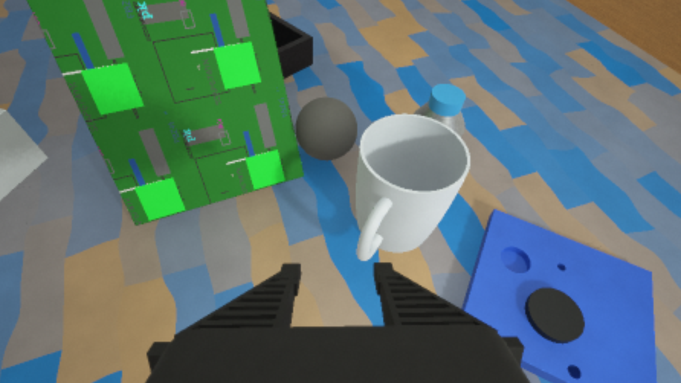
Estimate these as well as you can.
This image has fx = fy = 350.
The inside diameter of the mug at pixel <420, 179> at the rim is 81 millimeters.
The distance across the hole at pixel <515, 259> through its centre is 27 millimeters.
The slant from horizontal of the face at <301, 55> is 90 deg.
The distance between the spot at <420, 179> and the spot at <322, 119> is 113 millimeters.
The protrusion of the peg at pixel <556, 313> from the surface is 7 millimeters.
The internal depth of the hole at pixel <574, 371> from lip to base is 12 millimeters.
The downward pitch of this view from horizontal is 52 deg.
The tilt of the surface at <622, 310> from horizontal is 0 deg.
